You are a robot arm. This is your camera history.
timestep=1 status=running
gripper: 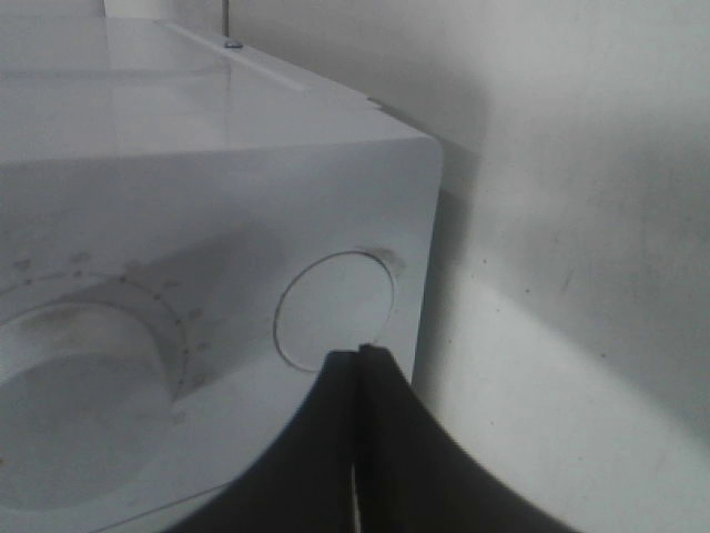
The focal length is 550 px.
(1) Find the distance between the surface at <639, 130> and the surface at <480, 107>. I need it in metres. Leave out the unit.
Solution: 0.050
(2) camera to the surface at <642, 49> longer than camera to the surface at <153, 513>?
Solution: nope
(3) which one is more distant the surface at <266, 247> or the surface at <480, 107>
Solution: surface at <480, 107>
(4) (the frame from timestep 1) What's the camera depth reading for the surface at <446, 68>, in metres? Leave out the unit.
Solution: 0.167
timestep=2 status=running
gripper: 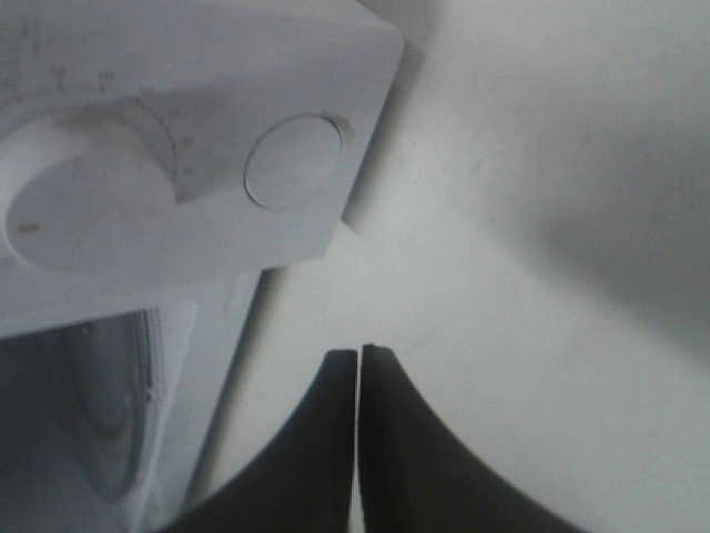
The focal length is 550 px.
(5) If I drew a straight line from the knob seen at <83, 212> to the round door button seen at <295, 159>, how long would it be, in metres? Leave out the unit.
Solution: 0.067
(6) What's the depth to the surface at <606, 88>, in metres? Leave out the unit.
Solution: 0.142
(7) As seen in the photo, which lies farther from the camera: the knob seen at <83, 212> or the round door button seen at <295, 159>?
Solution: round door button
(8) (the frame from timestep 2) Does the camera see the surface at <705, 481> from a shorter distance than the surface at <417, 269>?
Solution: yep
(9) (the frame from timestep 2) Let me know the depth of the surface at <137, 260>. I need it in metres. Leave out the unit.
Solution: 0.164
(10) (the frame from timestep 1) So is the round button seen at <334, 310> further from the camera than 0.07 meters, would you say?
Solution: yep
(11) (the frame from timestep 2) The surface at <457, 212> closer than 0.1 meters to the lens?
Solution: nope
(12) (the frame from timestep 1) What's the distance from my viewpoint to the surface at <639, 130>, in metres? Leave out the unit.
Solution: 0.114
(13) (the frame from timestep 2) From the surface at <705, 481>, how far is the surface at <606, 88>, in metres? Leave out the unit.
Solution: 0.099
